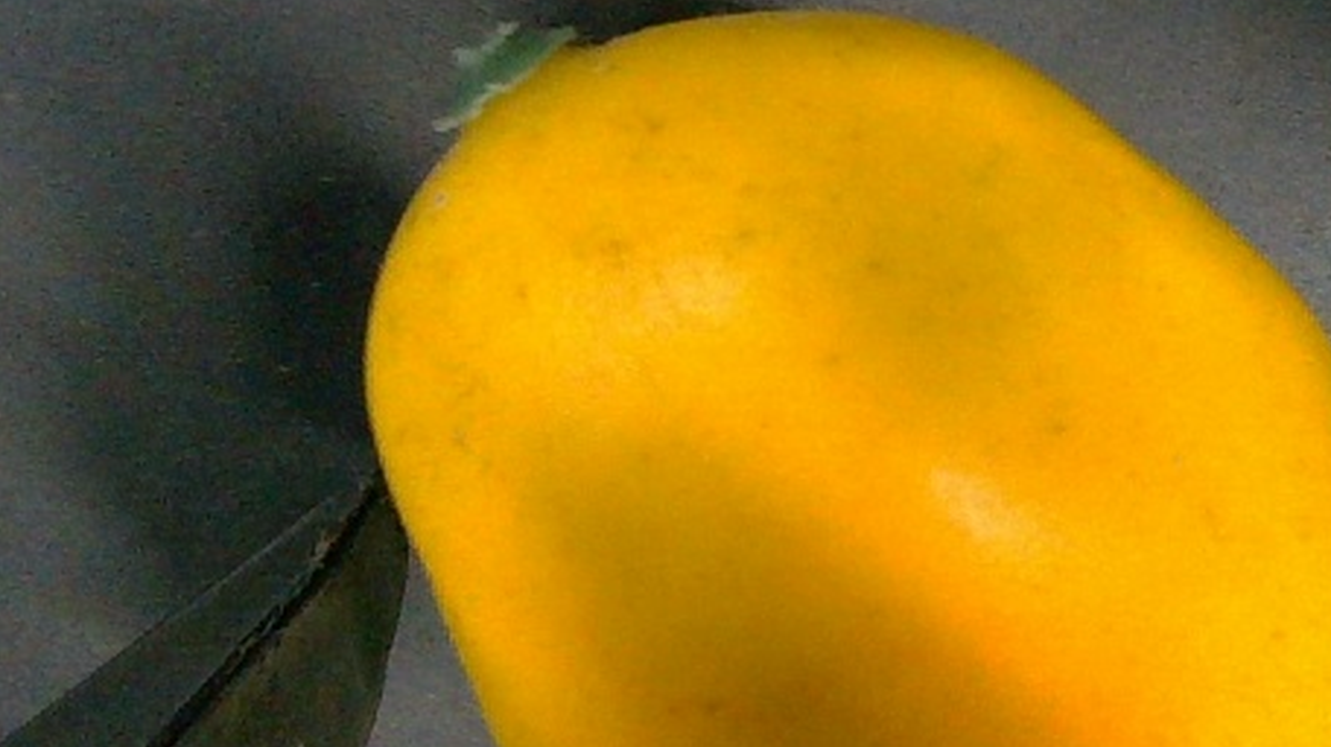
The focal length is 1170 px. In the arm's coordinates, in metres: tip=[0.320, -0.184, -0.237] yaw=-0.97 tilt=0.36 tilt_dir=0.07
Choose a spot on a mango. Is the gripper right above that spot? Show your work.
Mango: pixel (906, 485)
Where the gripper would land: (855, 496)
Gap right in the picture: about -0.006 m, ignoring height (the point only appears right of the landing spot because of the viewpoint)
Gap up in the picture: about 0.015 m
Picture right, in the arm's axes = (cos(yaw), sin(yaw)) = (cos(-0.97), sin(-0.97)) = (0.565, -0.825)
Picture up, in the arm's axes = (-sin(yaw), cos(yaw)) = (0.825, 0.565)
Move = gap right * picture right + gap up * picture up = -0.006 * (0.565, -0.825) + 0.015 * (0.825, 0.565) = (0.009, 0.013) m
Goal = tip + move = (0.320, -0.184) + (0.009, 0.013) = (0.329, -0.171) m
Length of the move = sqrt(0.009^2 + 0.013^2) = 0.016 m
Lined up (within 0.02 m)? 0.016 < 0.02, so yes
